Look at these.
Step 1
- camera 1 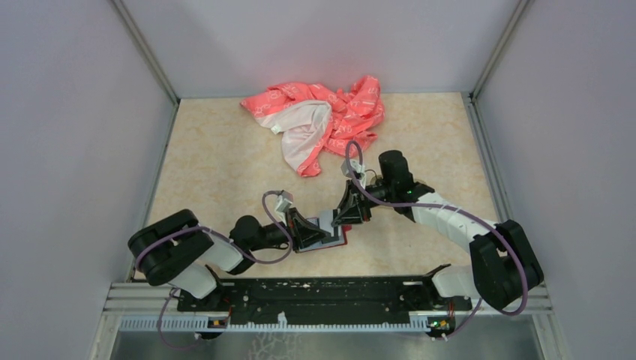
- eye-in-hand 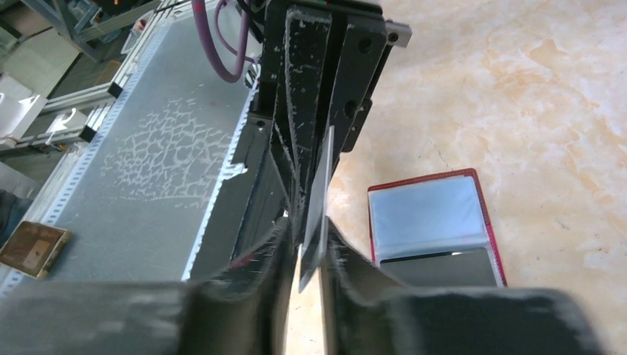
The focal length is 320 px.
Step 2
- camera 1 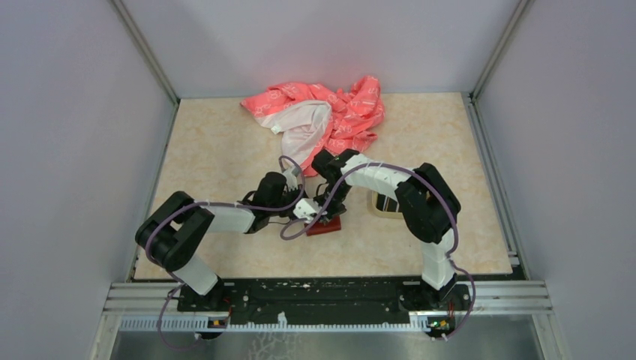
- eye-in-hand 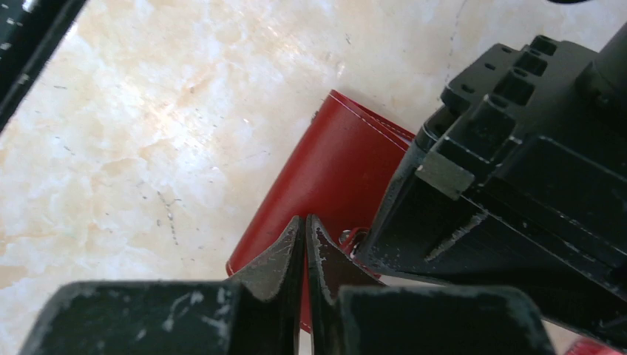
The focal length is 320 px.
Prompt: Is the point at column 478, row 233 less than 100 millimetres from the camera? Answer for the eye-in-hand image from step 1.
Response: No

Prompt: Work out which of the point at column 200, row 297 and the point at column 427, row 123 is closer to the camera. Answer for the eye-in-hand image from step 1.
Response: The point at column 200, row 297

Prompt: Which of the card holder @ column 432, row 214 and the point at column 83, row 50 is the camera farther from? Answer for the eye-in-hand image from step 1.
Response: The point at column 83, row 50

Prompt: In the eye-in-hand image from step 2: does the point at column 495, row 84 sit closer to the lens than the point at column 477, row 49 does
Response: Yes

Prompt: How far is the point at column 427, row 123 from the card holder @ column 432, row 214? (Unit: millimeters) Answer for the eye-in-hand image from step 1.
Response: Approximately 114 millimetres

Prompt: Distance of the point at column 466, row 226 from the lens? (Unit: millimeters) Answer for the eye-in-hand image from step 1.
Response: Approximately 268 millimetres

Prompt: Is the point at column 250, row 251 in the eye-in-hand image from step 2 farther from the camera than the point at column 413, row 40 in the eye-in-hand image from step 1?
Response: No

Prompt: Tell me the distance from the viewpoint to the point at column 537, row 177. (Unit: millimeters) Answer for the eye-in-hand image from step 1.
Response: Approximately 273 millimetres

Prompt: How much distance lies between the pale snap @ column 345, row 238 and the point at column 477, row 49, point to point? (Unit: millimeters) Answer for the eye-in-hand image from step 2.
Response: Approximately 113 millimetres

